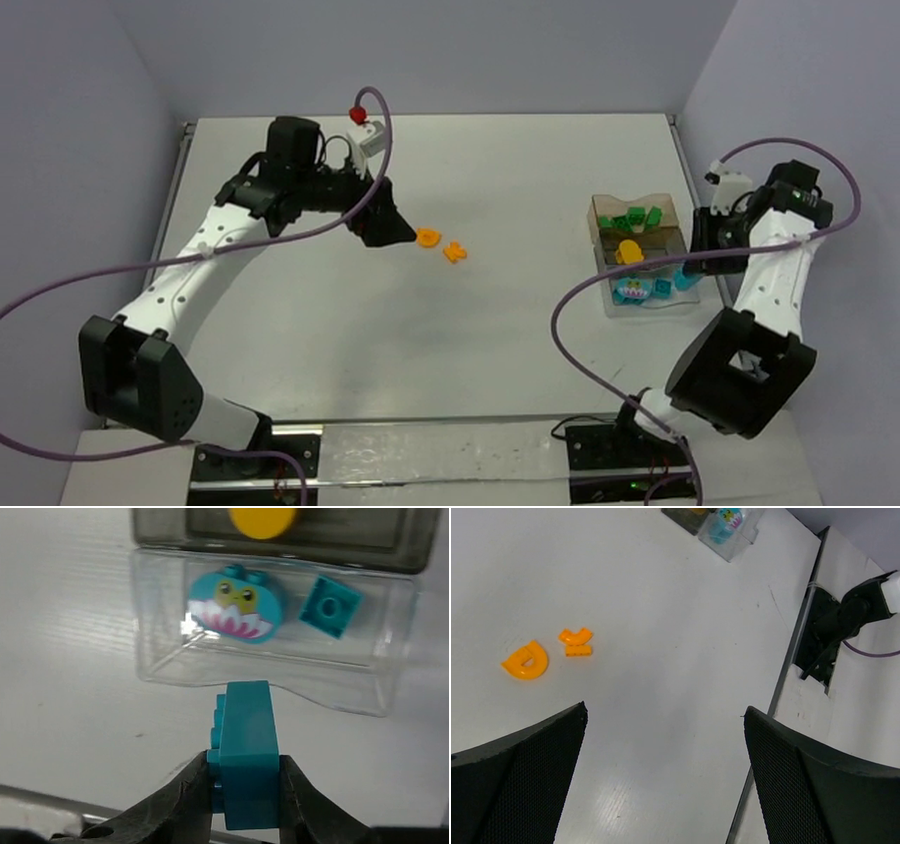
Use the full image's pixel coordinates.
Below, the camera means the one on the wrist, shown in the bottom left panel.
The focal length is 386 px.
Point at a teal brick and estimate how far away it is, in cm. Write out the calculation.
Position in the image: (252, 729)
Opposite edges: (206, 757), (278, 754)
Span in the image = sqrt((278 - 206)^2 + (757 - 754)^2) = 72 px
Real span ≈ 2.5 cm
Distance from the camera = focal length * real span / span in the image = 386 * 2.5 / 72 = 13.4 cm
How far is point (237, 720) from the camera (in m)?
0.142
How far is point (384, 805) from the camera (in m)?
0.326
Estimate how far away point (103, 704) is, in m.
0.347
